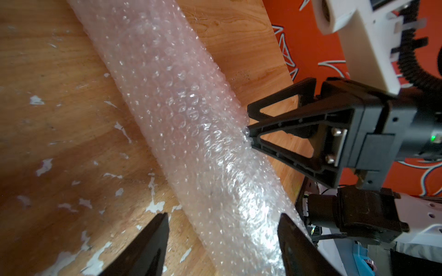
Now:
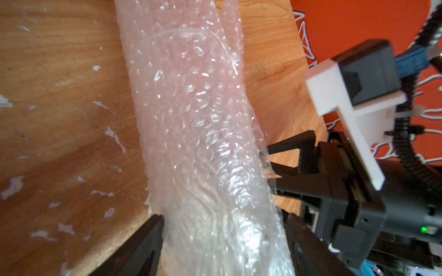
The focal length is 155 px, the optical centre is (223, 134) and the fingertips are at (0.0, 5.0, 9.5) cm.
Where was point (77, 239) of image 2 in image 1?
[94, 212]
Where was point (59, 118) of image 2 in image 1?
[79, 114]
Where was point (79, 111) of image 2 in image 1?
[94, 108]
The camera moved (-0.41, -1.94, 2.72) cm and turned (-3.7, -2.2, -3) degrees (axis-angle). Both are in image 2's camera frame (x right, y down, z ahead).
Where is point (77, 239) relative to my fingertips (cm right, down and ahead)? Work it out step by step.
Match in image 1: (94, 212)
Lens distortion: small
Without the rotation = (94, 212) rotated by (3.7, 2.2, 3) degrees = (104, 191)
Shift in y = 191 - 239 = -48 px
Pixels from centre = 191 - 134 = 57 px
Depth = (focal length * move down - pixels from centre * move ahead) / shift = (155 * (-1.94) - 57 * 2.72) / (-48) = (-300.7 - 155.04) / (-48) = -455.74 / (-48) = 9.5 cm
Right of the camera ~ -9.0 cm
Down from the camera ~ 6.1 cm
From the fingertips = (right, down, depth) - fingertips = (-9.0, 6.1, 9.5) - (0.0, 5.0, 9.5) = (-9.0, 1.1, 0.0) cm
Would the fingertips close on that exact spot? no
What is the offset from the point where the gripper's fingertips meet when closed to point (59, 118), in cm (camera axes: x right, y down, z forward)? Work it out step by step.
Match in image 1: (79, 114)
Lens distortion: small
Without the rotation = (79, 114) rotated by (3.7, 2.2, 3) degrees = (90, 97)
Shift in x = 90 - 59 = 31 px
Pixels from centre = 90 - 223 = -133 px
Depth = (focal length * move right - pixels from centre * move ahead) / shift = (155 * (-0.41) - (-133) * 2.72) / 31 = (-63.55 - (-361.76)) / 31 = 298.21 / 31 = 9.6 cm
Right of the camera = (x - centre x) * depth / focal length = (59 - 223) * 9.6 / 155 = -10.2 cm
Down from the camera = (y - centre y) * depth / focal length = (118 - 134) * 9.6 / 155 = -1.0 cm
From the fingertips = (right, down, depth) - fingertips = (-10.2, -1.0, 9.6) - (0.0, 5.0, 9.5) = (-10.2, -6.0, 0.1) cm
Would the fingertips close on that exact spot? no
